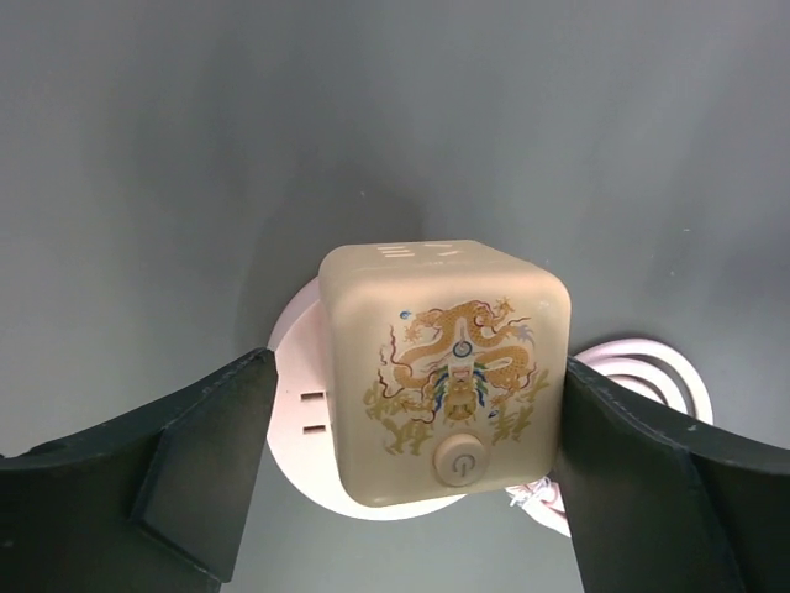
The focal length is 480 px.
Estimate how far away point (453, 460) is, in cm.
11.1
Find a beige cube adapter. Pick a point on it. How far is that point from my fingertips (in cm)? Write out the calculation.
Where the fingertips would meet: pixel (404, 359), depth ~ 14.9 cm
Beige cube adapter: pixel (448, 332), depth ~ 10.6 cm
Ahead = object depth - fingertip depth = 10.6 - 14.9 = -4.3 cm
Right of the fingertips ~ 0.9 cm
Down from the fingertips ~ -1.1 cm
Distance = sqrt(ahead**2 + right**2 + down**2) = sqrt((-4.3)**2 + 0.9**2 + (-1.1)**2) = 4.5 cm
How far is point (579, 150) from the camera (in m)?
0.199
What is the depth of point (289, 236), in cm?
18.2
